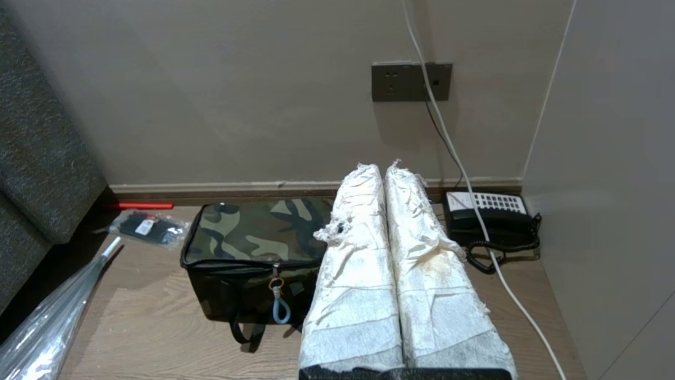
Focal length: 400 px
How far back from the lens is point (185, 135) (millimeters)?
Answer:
1023 mm
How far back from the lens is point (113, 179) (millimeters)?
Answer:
1137 mm
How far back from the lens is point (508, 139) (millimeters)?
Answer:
980 mm
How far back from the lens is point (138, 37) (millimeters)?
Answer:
860 mm
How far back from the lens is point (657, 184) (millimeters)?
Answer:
540 mm
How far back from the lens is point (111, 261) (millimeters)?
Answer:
1039 mm
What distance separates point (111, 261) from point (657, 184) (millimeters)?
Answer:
1168 mm
